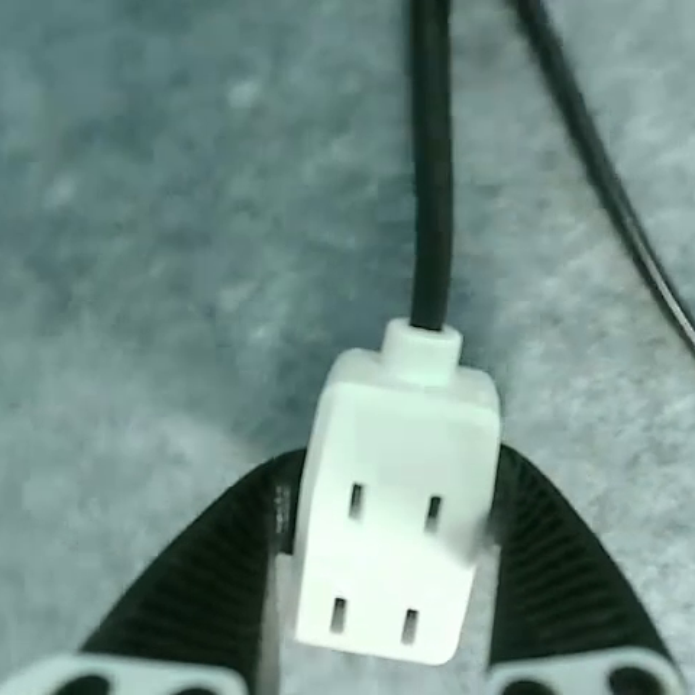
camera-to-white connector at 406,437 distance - 96 mm
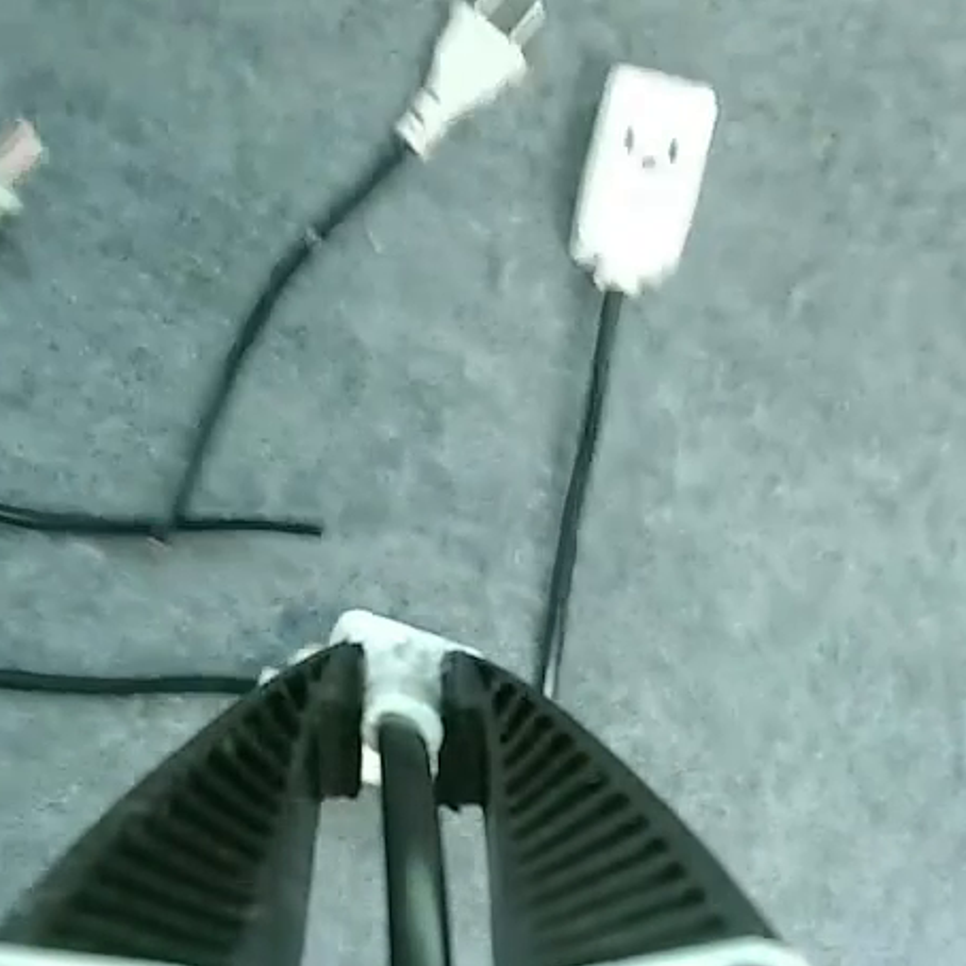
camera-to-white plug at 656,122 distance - 251 mm
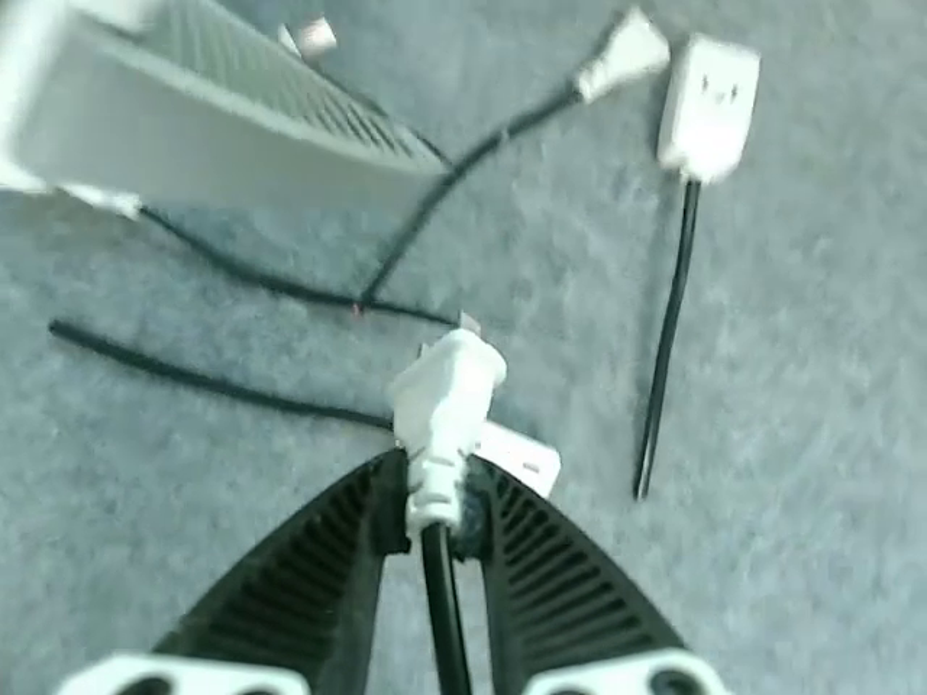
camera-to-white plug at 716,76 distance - 251 mm
